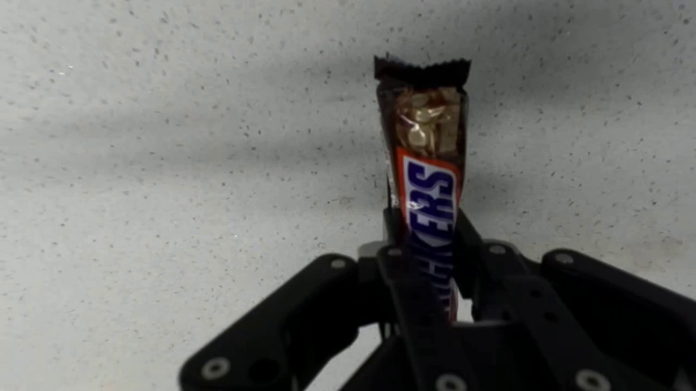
| the snack packet vs the spot at pixel <249, 128> closest | The snack packet. |
